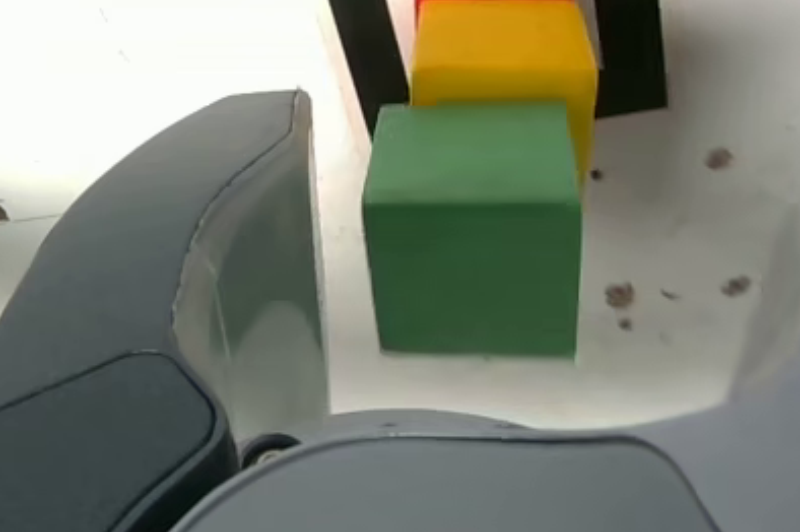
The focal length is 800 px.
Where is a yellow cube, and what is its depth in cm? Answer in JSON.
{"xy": [484, 49], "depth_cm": 18.1}
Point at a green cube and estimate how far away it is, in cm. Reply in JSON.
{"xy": [472, 206], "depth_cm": 14.7}
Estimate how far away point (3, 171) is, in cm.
32.0
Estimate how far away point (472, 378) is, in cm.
33.4
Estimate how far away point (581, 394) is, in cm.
32.7
